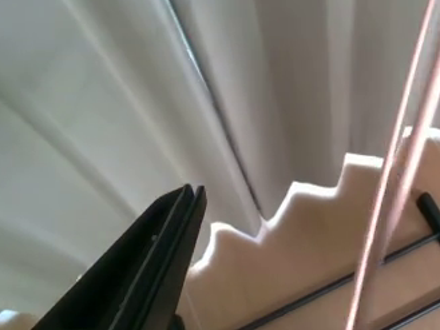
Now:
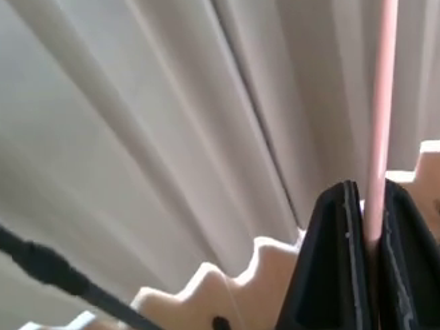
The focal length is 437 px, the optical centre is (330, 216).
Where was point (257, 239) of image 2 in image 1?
[214, 225]
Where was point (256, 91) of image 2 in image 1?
[217, 84]
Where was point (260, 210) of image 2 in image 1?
[218, 201]
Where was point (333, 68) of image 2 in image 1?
[314, 54]
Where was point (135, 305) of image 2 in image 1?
hidden
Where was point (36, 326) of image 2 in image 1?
out of view
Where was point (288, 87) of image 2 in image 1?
[257, 73]
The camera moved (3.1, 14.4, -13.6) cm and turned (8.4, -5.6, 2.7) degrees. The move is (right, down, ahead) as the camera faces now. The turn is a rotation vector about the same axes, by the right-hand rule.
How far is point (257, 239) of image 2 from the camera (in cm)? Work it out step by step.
In image 1: (214, 225)
Lens distortion: small
With the camera's turn undone = (214, 225) rotated by (-8.4, 5.6, -2.7) degrees = (259, 293)
Disparity in y = 293 - 239 = 54 px
Pixels from centre = 293 - 216 = 77 px
Depth = (focal length * move down - pixels from centre * move ahead) / disparity = (437 * 14.4 - 77 * (-13.6)) / 54 = (6292.8 - (-1047.2)) / 54 = 7340 / 54 = 135.9 cm
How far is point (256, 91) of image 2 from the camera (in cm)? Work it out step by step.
In image 1: (217, 84)
Lens distortion: small
With the camera's turn undone = (217, 84) rotated by (-8.4, 5.6, -2.7) degrees = (260, 158)
Disparity in y = 158 - 91 = 67 px
Pixels from centre = 158 - 216 = -58 px
Depth = (focal length * move down - pixels from centre * move ahead) / disparity = (437 * 14.4 - (-58) * (-13.6)) / 67 = (6292.8 - 788.8) / 67 = 5504 / 67 = 82.1 cm
